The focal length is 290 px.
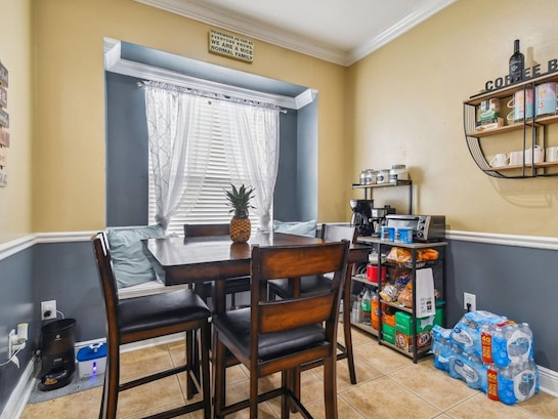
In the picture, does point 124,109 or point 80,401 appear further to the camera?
point 124,109

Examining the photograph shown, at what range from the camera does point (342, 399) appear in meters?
1.81

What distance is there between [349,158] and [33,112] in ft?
9.74

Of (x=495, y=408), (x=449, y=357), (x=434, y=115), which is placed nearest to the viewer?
(x=495, y=408)

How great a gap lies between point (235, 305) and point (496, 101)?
9.05 feet

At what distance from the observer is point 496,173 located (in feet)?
6.87

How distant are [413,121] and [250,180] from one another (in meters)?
1.80

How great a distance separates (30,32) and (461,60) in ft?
10.6

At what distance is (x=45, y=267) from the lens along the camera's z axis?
220 centimetres

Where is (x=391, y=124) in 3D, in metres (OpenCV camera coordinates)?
(1.16, -0.87, 2.99)

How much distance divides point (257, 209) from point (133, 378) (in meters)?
1.99

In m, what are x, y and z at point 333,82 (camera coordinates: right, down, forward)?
(0.66, -1.53, 3.53)

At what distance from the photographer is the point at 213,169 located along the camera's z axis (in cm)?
330

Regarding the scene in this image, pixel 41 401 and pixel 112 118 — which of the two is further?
pixel 112 118

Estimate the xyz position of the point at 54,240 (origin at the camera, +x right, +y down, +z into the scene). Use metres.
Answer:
(-1.66, 0.23, 2.22)

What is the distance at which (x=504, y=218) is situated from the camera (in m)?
2.07

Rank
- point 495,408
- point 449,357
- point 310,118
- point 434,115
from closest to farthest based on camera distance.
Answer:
point 495,408
point 449,357
point 434,115
point 310,118

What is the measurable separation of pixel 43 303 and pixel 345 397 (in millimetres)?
2212

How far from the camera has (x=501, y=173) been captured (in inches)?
81.8

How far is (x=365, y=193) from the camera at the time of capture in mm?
3242

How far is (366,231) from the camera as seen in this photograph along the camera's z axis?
2.85 meters

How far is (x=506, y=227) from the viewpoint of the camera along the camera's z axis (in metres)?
2.06

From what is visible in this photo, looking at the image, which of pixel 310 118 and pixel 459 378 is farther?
pixel 310 118
